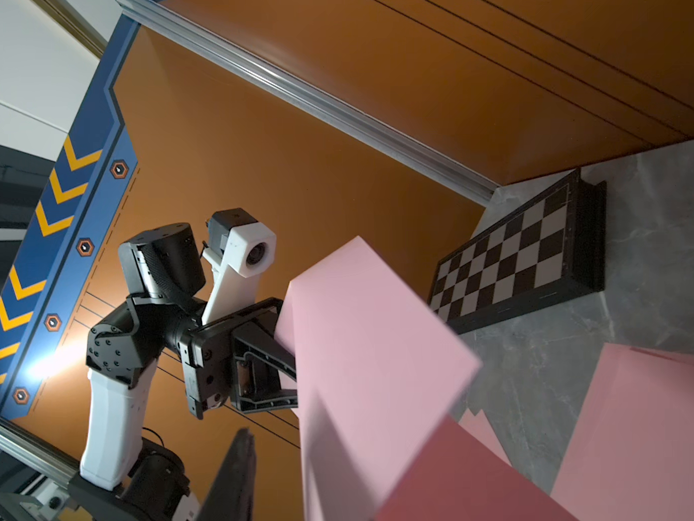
Operator: how much behind the spot at pixel (550, 31) is the spot at pixel (73, 322)
Measure in centimetres.
Robot: I'd say 33.7 centimetres.
Operator: How much further away from here is the spot at pixel (490, 132) than the spot at pixel (634, 359), in centimetres?
Robot: 25.1 centimetres.
Operator: How far away does the spot at pixel (237, 513) sit from the point where this was shot, in centimetres?
Robot: It's 6.5 centimetres away.
Operator: I want to know how far the spot at pixel (330, 220) is from the camera. Measure in centimetres.
Robot: Depth: 80.3 centimetres.
Operator: quick q: the spot at pixel (332, 427) under 12 centimetres from the cam?
Robot: Yep
